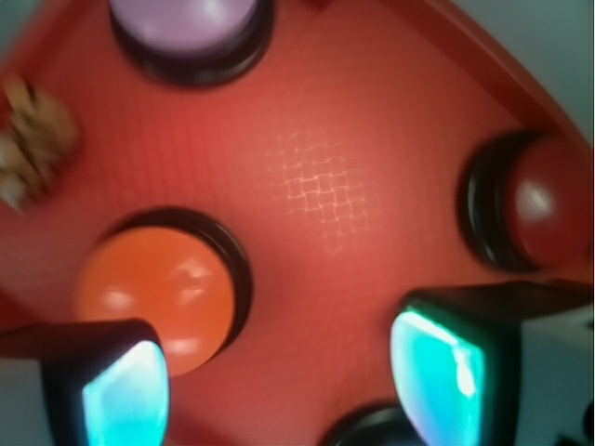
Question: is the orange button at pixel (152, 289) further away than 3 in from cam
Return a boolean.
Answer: true

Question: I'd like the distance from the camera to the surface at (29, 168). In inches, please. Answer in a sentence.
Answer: It's about 5.1 in away.

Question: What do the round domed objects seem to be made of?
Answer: Shiny plastic

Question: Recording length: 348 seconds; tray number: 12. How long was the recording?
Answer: The recording was 348 seconds long.

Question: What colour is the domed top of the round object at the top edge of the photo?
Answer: Light purple

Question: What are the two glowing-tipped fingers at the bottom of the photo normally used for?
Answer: They are used to grip and pick up objects.

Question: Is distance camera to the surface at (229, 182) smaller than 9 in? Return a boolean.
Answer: true

